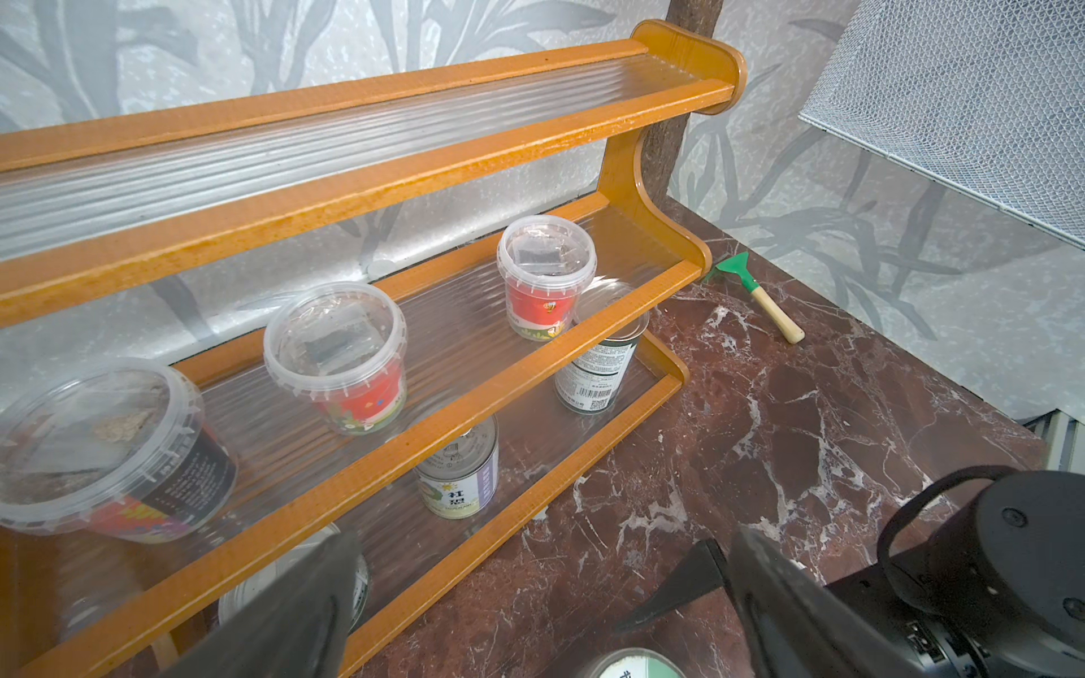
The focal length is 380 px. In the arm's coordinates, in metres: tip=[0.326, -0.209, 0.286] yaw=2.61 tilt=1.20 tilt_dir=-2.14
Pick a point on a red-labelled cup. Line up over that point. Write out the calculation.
Red-labelled cup: pixel (544, 248)
Spot straight below the gripper: (505, 654)
Gap right in the picture ≈ 0.010 m
Gap up in the picture ≈ 0.201 m
Picture right, in the arm's axes = (cos(yaw), sin(yaw)) = (cos(2.61), sin(2.61)) = (-0.862, 0.507)
Picture up, in the arm's axes = (-sin(yaw), cos(yaw)) = (-0.507, -0.862)
Move = gap right × picture right + gap up × picture up = 0.010 × (-0.862, 0.507) + 0.201 × (-0.507, -0.862) = (-0.111, -0.168) m
Goal = tip + move = (0.326, -0.209) + (-0.111, -0.168) = (0.215, -0.377) m
Distance to move = √((-0.111)² + (-0.168)²) = 0.201 m
Lined up to begin with (within 0.02 m)? 0.201 ≥ 0.02, so no
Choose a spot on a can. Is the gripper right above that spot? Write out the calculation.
Can: pixel (589, 379)
Spot straight below the gripper: (505, 654)
Gap right in the picture ≈ 0.068 m
Gap up in the picture ≈ 0.193 m
Picture right, in the arm's axes = (cos(yaw), sin(yaw)) = (cos(2.61), sin(2.61)) = (-0.862, 0.507)
Picture up, in the arm's axes = (-sin(yaw), cos(yaw)) = (-0.507, -0.862)
Move = gap right × picture right + gap up × picture up = 0.068 × (-0.862, 0.507) + 0.193 × (-0.507, -0.862) = (-0.156, -0.132) m
Goal = tip + move = (0.326, -0.209) + (-0.156, -0.132) = (0.170, -0.341) m
Distance to move = √((-0.156)² + (-0.132)²) = 0.204 m
Lined up (within 0.02 m)? 0.204 ≥ 0.02, so no
